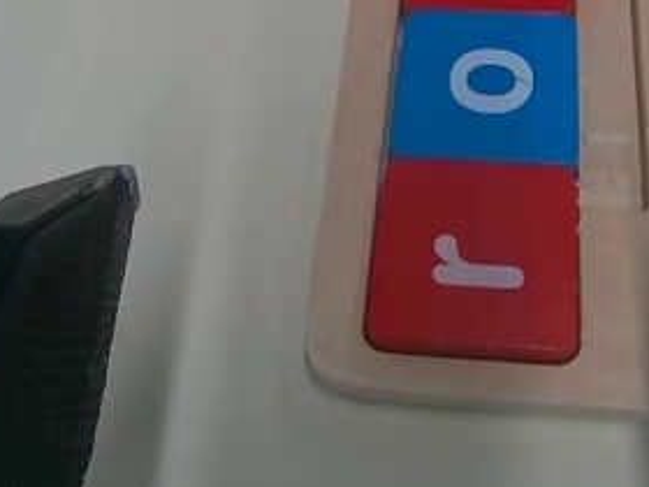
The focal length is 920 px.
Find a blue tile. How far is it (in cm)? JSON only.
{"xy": [485, 80], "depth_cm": 15.8}
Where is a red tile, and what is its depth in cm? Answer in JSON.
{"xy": [476, 237], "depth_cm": 14.2}
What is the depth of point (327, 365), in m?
0.139
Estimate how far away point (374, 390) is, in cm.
13.6
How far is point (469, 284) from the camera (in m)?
0.138
